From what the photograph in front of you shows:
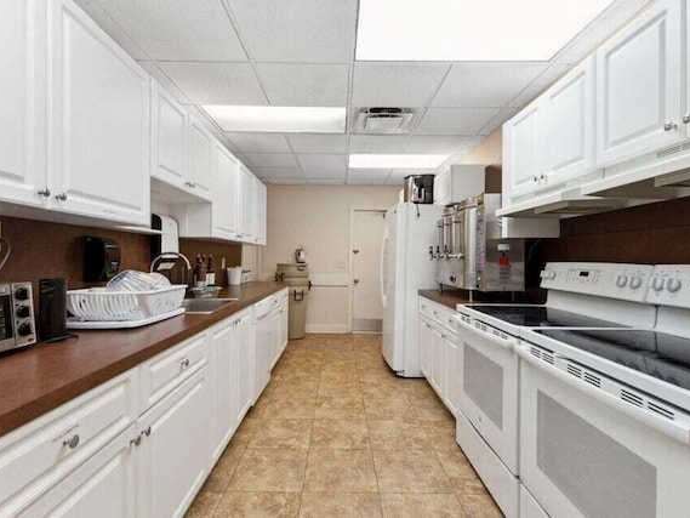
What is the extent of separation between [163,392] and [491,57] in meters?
2.46

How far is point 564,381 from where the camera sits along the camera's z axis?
3.89 ft

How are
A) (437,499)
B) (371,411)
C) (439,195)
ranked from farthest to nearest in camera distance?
(439,195) → (371,411) → (437,499)

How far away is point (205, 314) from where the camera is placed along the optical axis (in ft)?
6.16

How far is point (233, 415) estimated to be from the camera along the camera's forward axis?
2.24m

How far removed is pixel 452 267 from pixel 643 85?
1.80m

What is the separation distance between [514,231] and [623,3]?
4.01ft

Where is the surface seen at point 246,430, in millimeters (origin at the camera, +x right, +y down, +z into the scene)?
(-671, 1167, 2471)

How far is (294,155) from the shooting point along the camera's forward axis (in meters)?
4.19

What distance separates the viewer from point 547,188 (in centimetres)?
191

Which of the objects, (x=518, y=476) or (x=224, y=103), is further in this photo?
(x=224, y=103)

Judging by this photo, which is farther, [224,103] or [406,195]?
[406,195]

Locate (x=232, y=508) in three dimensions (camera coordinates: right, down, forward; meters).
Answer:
(-0.53, 1.18, 1.71)

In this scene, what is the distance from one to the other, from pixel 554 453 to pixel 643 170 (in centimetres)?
101

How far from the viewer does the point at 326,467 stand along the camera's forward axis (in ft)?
6.75

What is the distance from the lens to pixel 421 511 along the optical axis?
171 centimetres

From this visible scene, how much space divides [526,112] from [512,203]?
0.53 m

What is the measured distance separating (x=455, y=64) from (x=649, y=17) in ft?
3.59

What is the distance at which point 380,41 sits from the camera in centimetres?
208

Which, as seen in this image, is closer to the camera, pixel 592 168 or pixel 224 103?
pixel 592 168

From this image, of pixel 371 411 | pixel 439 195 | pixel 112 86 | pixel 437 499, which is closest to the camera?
pixel 112 86

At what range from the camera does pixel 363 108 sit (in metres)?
2.93

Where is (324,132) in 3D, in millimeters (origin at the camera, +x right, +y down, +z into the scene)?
(-195, -1191, 3422)
